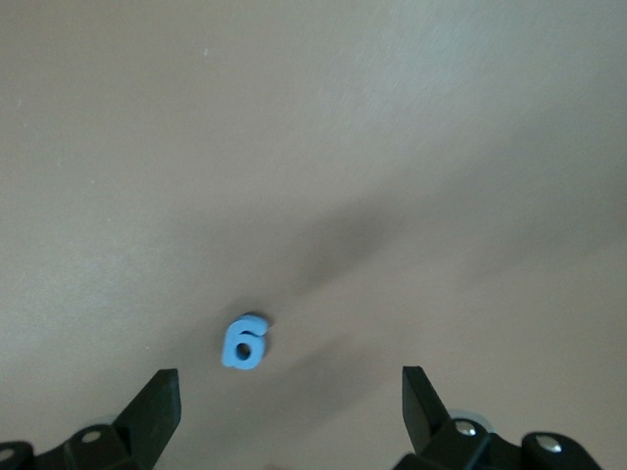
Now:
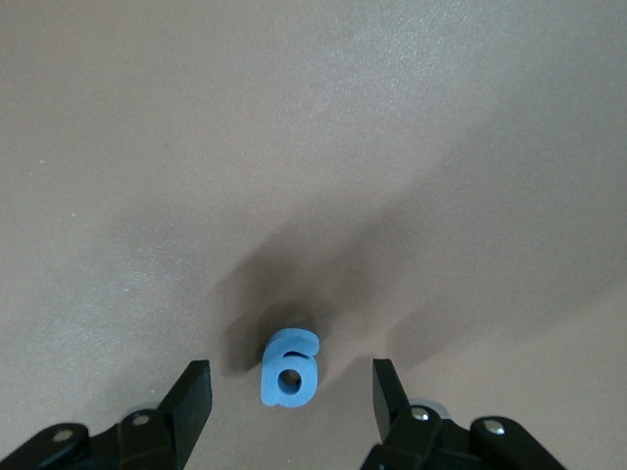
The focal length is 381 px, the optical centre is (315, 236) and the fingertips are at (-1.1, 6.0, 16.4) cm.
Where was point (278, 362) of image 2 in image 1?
[236, 337]
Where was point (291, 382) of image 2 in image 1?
[244, 352]
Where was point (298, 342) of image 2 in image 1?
[251, 325]
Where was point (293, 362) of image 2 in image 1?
[246, 338]
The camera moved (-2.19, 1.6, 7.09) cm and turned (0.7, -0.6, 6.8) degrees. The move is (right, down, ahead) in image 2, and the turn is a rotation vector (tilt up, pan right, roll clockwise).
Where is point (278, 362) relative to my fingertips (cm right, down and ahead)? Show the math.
Same point in image 1: (236, 337)
Lens distortion: small
Without the rotation = (236, 337) rotated by (-0.7, 0.6, -6.8) degrees = (253, 350)
Disparity in x = 253 - 278 = -25 px
Pixels from centre = 253 - 315 = -62 px
Depth = (focal length * move right - pixels from centre * move ahead) / disparity = (381 * (-2.19) - (-62) * 7.09) / (-25) = (-834.39 - (-439.58)) / (-25) = -394.81 / (-25) = 15.8 cm
Right of the camera = (x - centre x) * depth / focal length = (278 - 315) * 15.8 / 381 = -1.5 cm
Down from the camera = (y - centre y) * depth / focal length = (362 - 236) * 15.8 / 381 = 5.2 cm
Offset = (right, down, depth) - fingertips = (-1.5, 5.2, 15.8) - (-1.1, 6.0, 16.4) = (-0.4, -0.8, -0.6) cm
Between the fingers? yes
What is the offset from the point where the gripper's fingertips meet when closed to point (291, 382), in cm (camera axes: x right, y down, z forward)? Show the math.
Same point in image 1: (244, 352)
Lens distortion: small
Without the rotation = (244, 352) rotated by (-0.7, 0.6, -6.8) degrees = (262, 364)
Disparity in x = 262 - 291 = -29 px
Pixels from centre = 262 - 315 = -53 px
Depth = (focal length * move right - pixels from centre * move ahead) / disparity = (381 * (-2.19) - (-53) * 7.09) / (-29) = (-834.39 - (-375.77)) / (-29) = -458.62 / (-29) = 15.8 cm
Right of the camera = (x - centre x) * depth / focal length = (291 - 315) * 15.8 / 381 = -1.0 cm
Down from the camera = (y - centre y) * depth / focal length = (382 - 236) * 15.8 / 381 = 6.1 cm
Offset = (right, down, depth) - fingertips = (-1.0, 6.1, 15.8) - (-1.1, 6.0, 16.4) = (0.1, 0.1, -0.6) cm
Between the fingers? yes
